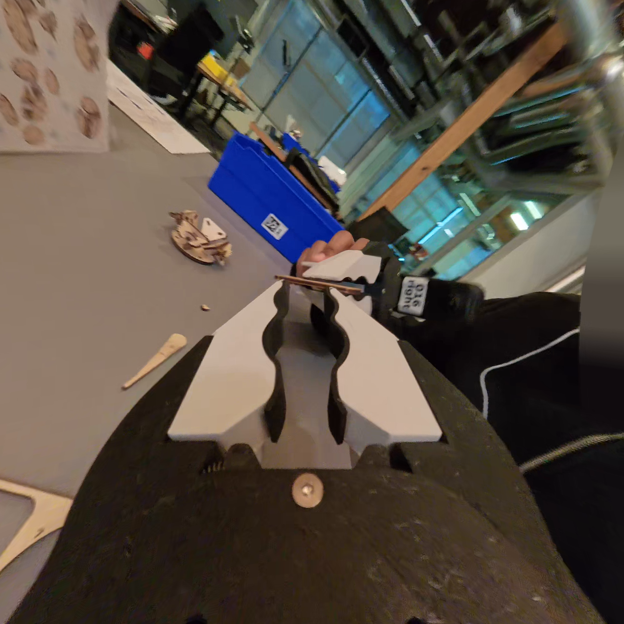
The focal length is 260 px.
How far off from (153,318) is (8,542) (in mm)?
132

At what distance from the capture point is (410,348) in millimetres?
90

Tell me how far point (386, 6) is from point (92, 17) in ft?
16.902

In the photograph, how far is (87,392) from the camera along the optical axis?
0.137 m

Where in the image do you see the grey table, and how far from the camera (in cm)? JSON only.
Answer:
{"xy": [84, 269], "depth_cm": 18.3}

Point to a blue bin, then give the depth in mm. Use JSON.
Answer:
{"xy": [269, 199], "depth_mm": 464}

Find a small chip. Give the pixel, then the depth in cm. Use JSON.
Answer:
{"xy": [205, 307], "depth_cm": 24.4}

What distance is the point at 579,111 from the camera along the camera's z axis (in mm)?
1974

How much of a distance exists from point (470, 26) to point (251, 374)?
4.770 metres

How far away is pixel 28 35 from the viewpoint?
19.0cm

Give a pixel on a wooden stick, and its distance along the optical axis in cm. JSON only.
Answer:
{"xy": [157, 360], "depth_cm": 17.5}

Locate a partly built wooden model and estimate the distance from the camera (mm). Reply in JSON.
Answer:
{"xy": [199, 236], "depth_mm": 272}

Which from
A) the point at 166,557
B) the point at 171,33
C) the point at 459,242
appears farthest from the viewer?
the point at 459,242

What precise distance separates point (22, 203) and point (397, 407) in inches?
10.68

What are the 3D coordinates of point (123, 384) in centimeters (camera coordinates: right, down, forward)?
(-11.0, 4.2, 15.2)

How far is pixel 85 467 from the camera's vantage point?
118mm

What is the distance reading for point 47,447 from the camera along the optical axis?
0.114m

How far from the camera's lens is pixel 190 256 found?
0.280m

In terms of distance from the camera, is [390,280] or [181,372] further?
[390,280]

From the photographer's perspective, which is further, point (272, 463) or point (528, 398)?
point (528, 398)

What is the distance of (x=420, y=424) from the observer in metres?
0.066

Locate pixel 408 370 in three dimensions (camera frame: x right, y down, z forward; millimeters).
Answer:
(30, 18, 82)
